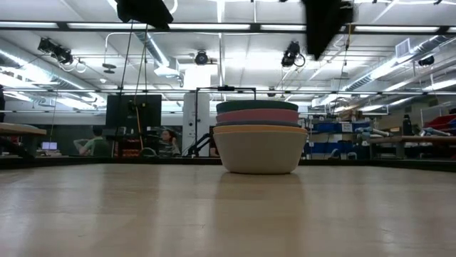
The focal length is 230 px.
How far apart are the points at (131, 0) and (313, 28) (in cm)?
29.3
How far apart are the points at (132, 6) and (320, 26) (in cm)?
34.9
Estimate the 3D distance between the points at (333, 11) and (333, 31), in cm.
5.1
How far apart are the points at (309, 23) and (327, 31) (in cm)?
5.0
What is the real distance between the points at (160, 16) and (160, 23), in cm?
5.1
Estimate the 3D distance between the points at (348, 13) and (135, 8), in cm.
37.1
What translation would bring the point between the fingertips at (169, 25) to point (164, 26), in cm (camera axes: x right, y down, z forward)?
-1.5, -0.5, 1.5
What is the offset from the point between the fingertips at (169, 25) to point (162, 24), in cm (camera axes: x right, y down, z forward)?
-1.7, -0.8, 1.4
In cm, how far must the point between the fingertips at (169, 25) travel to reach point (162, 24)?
2.4
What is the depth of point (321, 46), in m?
0.328
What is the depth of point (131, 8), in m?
0.440
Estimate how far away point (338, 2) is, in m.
0.273
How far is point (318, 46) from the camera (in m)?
0.329
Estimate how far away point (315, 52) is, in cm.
33.1
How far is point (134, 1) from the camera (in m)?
0.383
